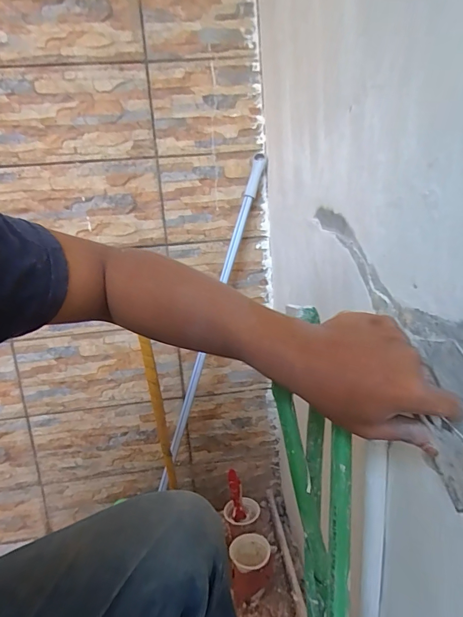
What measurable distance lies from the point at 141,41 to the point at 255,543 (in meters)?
1.180

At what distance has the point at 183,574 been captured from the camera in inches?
15.00

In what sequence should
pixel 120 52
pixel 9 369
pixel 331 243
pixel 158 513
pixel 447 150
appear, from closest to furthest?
pixel 447 150 < pixel 158 513 < pixel 331 243 < pixel 120 52 < pixel 9 369

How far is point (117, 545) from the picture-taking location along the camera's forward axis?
1.243 feet

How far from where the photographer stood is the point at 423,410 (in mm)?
266

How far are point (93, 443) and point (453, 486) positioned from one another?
0.950 metres

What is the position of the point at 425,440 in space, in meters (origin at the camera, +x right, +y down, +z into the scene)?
(0.147, 0.101, 0.291)

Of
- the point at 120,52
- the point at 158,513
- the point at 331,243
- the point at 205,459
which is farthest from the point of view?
the point at 205,459

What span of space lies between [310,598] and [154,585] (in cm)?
16.4

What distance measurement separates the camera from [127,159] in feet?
2.965

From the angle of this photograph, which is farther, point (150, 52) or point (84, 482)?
point (84, 482)

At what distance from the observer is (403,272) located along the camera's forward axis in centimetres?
35.3

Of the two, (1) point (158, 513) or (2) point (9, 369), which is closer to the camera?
(1) point (158, 513)

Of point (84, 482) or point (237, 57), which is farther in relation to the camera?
point (84, 482)

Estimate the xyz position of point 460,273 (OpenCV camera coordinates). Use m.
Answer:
(0.165, -0.025, 0.277)

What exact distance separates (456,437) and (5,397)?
3.401ft

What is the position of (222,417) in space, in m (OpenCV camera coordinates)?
(-0.026, 0.302, 1.061)

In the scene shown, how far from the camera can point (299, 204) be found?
0.694m

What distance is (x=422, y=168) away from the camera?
1.009 feet

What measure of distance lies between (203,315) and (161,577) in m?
0.263

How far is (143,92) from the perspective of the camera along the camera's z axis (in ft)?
2.897

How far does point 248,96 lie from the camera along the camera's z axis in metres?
0.899

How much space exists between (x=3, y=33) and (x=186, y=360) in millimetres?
840
